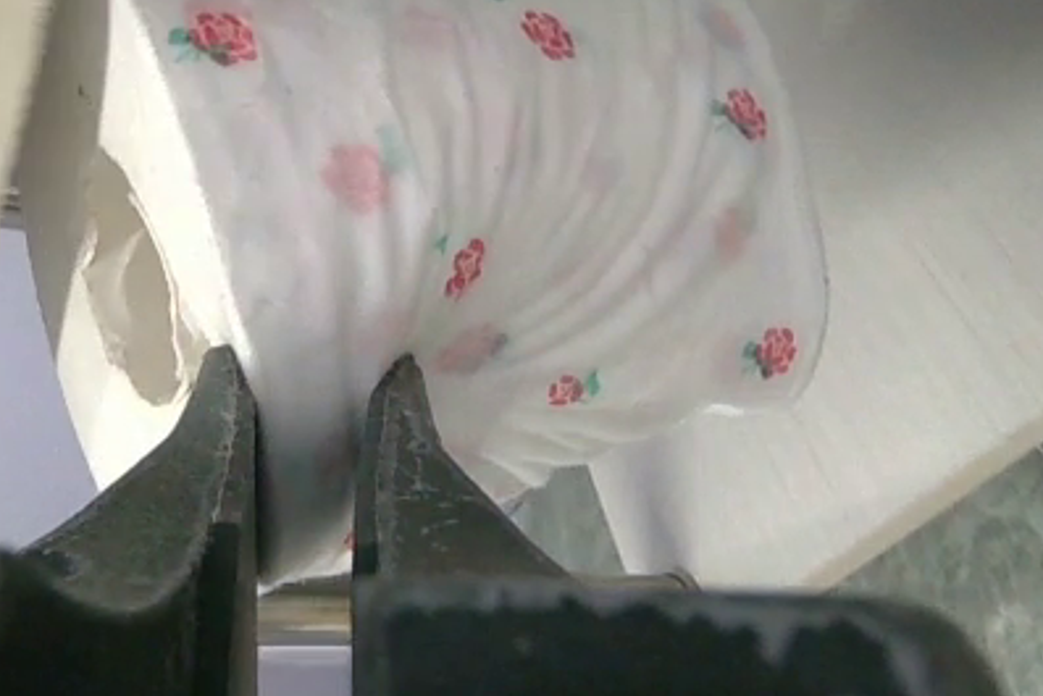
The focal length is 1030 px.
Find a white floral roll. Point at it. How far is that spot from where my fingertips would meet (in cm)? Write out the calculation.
Where the fingertips would meet: pixel (384, 386), depth: about 14.9 cm
White floral roll: pixel (458, 224), depth: about 13.7 cm
Forward = object depth - fingertip depth = 13.7 - 14.9 = -1.2 cm
Right of the fingertips: about 1.0 cm
Down from the fingertips: about -2.3 cm
Total distance = sqrt(forward^2 + right^2 + down^2) = sqrt((-1.2)^2 + 1.0^2 + (-2.3)^2) = 2.8 cm
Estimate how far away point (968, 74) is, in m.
0.307
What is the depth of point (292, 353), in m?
0.123
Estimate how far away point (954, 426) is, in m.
0.295
